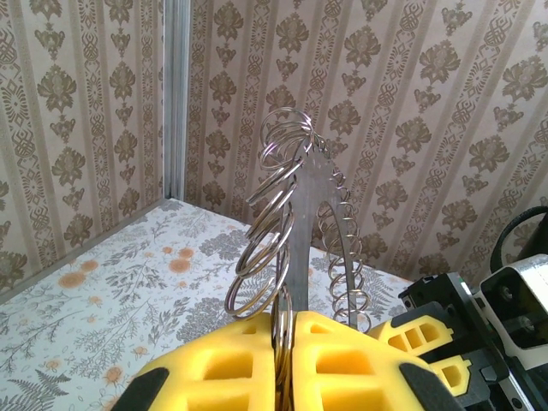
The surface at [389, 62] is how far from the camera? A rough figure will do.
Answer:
62 cm
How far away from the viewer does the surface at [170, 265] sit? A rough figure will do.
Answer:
65 cm
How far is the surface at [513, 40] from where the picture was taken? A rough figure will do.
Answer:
55 cm
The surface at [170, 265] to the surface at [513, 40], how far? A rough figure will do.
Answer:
72 cm
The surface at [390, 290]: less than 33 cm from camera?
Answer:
Nope
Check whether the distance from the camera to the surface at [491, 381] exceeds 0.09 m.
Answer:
Yep
